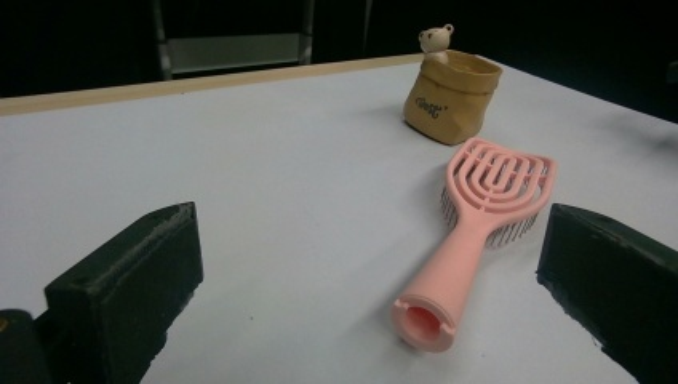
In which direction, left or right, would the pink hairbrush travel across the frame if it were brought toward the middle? Left.
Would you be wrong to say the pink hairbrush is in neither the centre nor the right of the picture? Yes.
